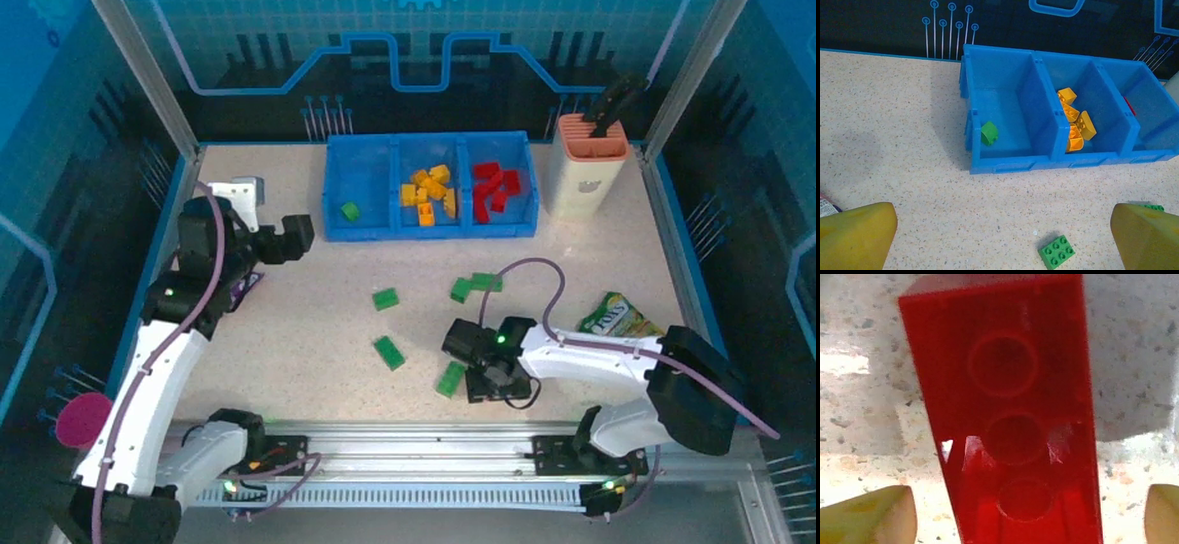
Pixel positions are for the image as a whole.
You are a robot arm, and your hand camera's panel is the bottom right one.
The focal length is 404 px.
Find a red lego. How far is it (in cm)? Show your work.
Position in the image: (1002, 414)
Opposite edges: (929, 423), (1091, 401)
Apparent span = sqrt((1091 - 929)^2 + (423 - 401)^2) = 163 px
True span ≈ 3.3 cm
Distance from the camera = focal length * true span / apparent span = 404 * 3.3 / 163 = 8.2 cm
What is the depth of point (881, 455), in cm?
10.6
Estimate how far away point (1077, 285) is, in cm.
7.2
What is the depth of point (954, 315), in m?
0.07
